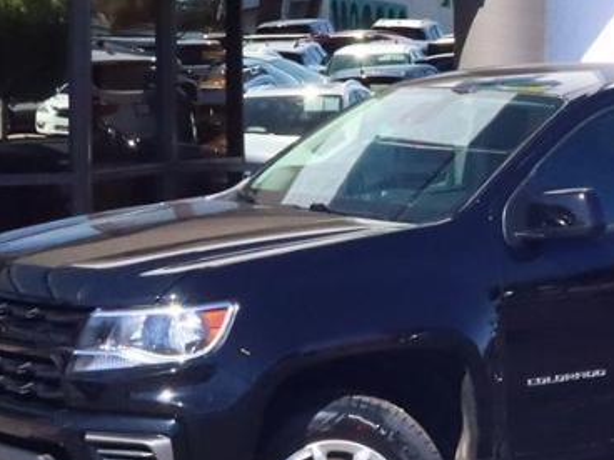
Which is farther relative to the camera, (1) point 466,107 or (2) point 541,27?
(2) point 541,27

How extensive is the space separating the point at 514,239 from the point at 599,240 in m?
0.40

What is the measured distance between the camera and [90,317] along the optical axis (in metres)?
7.14

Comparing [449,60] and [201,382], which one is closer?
[201,382]

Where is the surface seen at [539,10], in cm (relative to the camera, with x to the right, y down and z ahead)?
(149, -141, 1332)

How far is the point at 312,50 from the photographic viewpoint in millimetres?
14217

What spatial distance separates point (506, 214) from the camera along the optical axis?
25.0ft

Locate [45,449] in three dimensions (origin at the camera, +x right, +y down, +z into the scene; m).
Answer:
(-0.89, 0.75, 7.30)

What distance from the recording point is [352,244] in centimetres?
737

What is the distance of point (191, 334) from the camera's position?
704 cm

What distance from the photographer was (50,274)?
738cm

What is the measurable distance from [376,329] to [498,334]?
0.51 metres

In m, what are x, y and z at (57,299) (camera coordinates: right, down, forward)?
(-0.85, 0.24, 7.27)

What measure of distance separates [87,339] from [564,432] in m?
1.82

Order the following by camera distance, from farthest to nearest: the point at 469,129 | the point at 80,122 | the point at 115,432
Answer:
the point at 80,122 → the point at 469,129 → the point at 115,432

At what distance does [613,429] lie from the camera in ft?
25.6

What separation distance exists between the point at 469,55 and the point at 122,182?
235cm

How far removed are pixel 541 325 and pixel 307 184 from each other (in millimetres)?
1359

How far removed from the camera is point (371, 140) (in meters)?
8.59

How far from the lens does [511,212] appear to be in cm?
762

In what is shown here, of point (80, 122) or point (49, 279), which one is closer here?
point (49, 279)

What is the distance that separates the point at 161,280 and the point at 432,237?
1029 millimetres

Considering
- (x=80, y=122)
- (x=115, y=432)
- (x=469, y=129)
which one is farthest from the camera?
(x=80, y=122)
